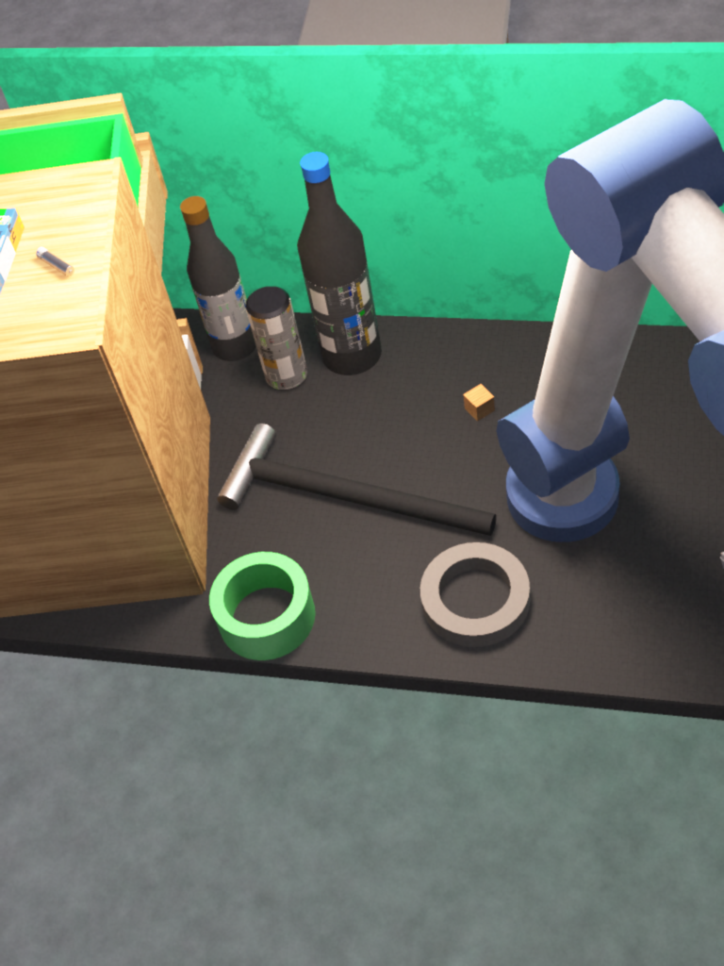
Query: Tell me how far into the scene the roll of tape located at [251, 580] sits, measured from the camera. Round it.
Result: Approximately 1.4 m
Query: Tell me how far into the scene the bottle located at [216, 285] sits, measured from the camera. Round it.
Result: Approximately 1.5 m
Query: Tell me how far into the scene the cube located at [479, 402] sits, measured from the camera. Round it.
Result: Approximately 1.5 m
